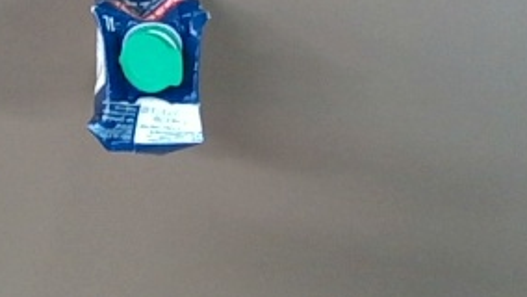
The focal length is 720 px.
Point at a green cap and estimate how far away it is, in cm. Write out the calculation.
Pixel: (151, 47)
Opposite edges: (151, 23), (151, 93)
Apparent size = 93 - 23 = 70 px
True size ≈ 3.6 cm
Depth = focal length × true size / apparent size = 720 × 3.6 / 70 = 37.0 cm
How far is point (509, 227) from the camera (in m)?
0.57
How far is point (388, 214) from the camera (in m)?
0.57
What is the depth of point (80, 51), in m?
0.56
